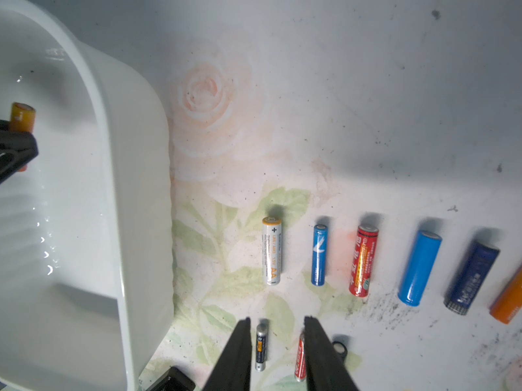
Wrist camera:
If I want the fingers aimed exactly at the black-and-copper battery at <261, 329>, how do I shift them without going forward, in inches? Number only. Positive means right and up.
(-0.4, -3.6)

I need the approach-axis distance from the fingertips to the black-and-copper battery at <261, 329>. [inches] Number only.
2.5

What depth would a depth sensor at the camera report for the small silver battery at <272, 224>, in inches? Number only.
6.2

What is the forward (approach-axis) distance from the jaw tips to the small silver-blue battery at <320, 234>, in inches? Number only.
2.6

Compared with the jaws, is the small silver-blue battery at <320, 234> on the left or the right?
right

